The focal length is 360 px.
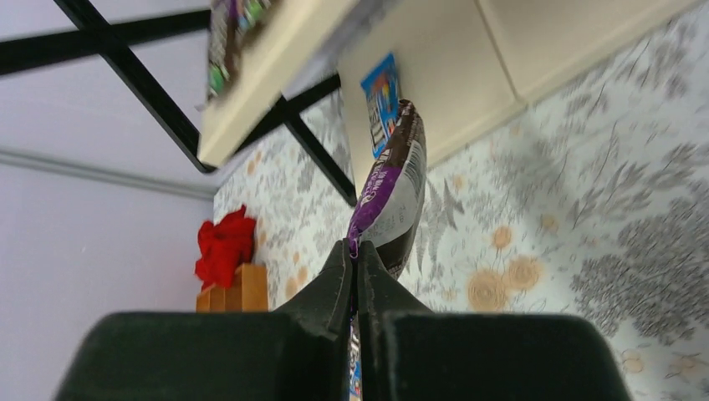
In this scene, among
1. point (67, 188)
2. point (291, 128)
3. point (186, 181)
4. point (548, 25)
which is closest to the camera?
point (548, 25)

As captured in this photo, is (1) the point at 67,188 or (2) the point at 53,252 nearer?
(2) the point at 53,252

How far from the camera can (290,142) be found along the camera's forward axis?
71.8 centimetres

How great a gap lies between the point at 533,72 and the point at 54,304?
0.946 metres

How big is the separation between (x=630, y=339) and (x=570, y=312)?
0.042 meters

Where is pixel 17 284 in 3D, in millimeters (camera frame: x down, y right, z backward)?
(160, -679, -715)

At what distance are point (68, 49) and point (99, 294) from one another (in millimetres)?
664

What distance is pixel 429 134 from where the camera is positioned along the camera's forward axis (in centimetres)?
40.2

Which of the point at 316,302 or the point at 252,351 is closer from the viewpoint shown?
the point at 252,351

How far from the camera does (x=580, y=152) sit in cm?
30.4

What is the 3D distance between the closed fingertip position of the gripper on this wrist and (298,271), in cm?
48.3

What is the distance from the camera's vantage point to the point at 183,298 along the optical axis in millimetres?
901

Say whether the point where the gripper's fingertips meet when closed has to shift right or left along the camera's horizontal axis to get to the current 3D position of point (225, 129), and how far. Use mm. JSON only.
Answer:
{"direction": "left", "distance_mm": 114}

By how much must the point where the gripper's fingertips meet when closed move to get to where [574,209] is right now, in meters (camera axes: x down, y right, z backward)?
(-0.014, 0.182, -0.151)

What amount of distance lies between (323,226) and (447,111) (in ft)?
0.907

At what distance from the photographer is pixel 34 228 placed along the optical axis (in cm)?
76.7

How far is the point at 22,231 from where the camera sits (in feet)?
2.463

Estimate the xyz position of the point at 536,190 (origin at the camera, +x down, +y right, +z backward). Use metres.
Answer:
(-0.013, 0.163, -0.328)

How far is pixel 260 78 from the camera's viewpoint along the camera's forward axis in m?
0.266

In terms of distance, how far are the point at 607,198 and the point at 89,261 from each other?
0.968 meters

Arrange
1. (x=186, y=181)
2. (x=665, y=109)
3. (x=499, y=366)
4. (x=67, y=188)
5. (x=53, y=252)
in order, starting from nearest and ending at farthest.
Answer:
1. (x=499, y=366)
2. (x=665, y=109)
3. (x=53, y=252)
4. (x=67, y=188)
5. (x=186, y=181)

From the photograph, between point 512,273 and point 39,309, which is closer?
point 512,273

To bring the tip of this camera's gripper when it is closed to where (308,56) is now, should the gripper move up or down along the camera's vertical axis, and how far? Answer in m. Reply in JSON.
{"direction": "up", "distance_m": 0.122}

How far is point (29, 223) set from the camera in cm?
76.5

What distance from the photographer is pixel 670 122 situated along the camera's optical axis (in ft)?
0.859

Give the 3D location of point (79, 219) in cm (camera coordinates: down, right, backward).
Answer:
(3.4, -64.2, -82.5)

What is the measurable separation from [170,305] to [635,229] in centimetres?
93.1
